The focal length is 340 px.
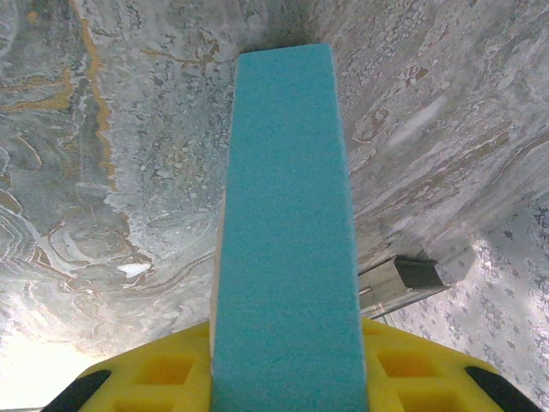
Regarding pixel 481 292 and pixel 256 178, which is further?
pixel 481 292

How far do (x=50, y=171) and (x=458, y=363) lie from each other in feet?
0.43

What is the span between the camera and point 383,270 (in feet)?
1.33

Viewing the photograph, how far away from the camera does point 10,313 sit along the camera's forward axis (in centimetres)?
20.7

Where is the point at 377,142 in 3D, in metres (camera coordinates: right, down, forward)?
(0.049, -0.032, 0.167)

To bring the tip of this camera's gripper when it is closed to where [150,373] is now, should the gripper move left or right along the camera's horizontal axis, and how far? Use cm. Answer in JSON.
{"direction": "left", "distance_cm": 2.7}

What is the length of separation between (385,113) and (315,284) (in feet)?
0.35

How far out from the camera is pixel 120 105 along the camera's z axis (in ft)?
0.34

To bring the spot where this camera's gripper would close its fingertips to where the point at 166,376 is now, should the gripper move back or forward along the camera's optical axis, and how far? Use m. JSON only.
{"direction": "back", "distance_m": 0.022}

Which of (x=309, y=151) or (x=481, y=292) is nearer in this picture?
(x=309, y=151)

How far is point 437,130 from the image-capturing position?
175 millimetres

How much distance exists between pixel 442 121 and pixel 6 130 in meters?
0.18

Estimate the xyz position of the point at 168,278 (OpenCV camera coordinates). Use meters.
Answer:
(-0.078, 0.051, 0.238)

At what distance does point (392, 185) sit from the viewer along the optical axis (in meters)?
0.22

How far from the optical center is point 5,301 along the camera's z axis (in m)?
0.19

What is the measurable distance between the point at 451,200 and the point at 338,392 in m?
0.27

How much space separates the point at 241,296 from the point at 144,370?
0.03 meters

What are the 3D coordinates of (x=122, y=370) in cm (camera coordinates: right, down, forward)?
(-3.0, 3.1, 6.4)

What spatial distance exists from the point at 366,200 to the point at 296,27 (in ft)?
0.48

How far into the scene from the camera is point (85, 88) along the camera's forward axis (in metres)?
0.09

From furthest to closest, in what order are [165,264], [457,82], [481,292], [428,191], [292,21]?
[481,292] > [428,191] > [165,264] > [457,82] > [292,21]

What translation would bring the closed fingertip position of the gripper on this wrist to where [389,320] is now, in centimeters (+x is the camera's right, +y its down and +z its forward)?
(27.9, 25.4, 75.8)

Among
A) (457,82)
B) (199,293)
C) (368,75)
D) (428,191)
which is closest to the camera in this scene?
(368,75)

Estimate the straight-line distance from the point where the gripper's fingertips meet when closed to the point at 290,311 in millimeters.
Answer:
33

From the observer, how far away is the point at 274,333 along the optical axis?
62mm

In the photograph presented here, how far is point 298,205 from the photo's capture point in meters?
0.07
